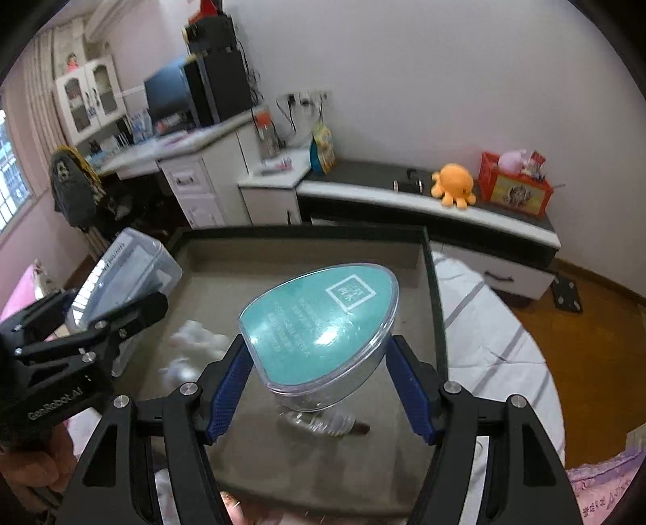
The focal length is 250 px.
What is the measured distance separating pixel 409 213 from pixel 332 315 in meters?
0.896

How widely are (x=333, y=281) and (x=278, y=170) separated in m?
1.120

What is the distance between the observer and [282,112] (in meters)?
1.094

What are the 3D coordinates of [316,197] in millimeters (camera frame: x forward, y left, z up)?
(1004, 10, 330)

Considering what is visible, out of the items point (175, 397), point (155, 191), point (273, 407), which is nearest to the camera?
point (175, 397)

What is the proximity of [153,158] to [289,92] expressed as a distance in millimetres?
749

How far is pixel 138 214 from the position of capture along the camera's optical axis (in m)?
1.365

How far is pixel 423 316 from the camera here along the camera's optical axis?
0.196m

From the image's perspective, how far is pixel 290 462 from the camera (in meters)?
0.149

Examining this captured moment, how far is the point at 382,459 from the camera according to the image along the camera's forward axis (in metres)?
0.143

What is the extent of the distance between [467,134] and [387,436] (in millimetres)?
1215

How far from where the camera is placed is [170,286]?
0.555ft

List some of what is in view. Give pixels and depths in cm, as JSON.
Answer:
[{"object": "teal lid", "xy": [318, 323], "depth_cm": 9.6}, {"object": "dark-rimmed tray", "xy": [298, 230], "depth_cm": 24.9}, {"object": "striped bedsheet", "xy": [484, 323], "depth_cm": 20.3}]

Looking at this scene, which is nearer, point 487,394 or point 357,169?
point 487,394

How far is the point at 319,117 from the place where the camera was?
1046mm

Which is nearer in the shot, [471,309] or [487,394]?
[487,394]

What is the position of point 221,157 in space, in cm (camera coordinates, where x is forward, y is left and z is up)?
(94.5, 42.8, 52.4)

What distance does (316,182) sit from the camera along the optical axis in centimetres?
104.6
